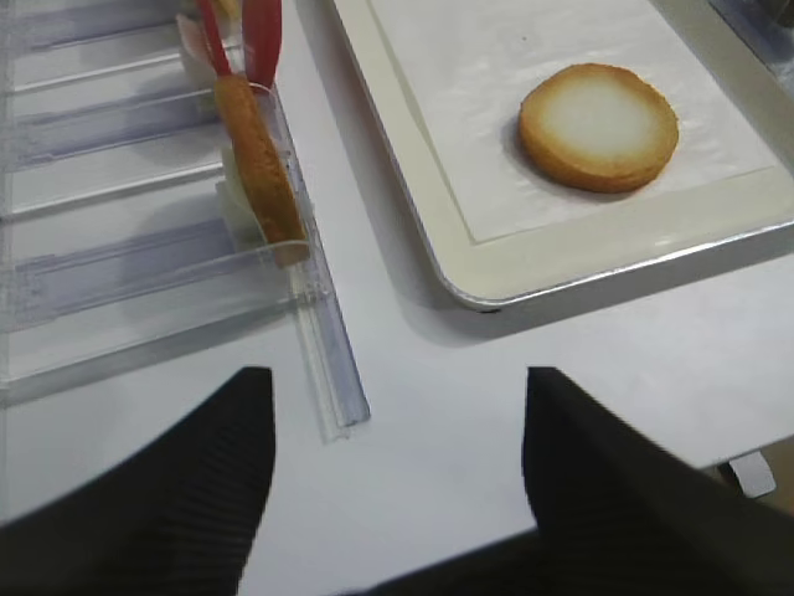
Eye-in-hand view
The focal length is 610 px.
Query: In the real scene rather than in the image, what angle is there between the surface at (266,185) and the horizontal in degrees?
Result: 50 degrees
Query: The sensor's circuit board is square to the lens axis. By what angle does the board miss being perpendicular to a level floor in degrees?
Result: 62 degrees
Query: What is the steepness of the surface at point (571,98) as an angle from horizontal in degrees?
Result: 7 degrees
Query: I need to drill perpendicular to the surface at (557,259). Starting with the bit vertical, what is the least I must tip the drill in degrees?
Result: 1 degree
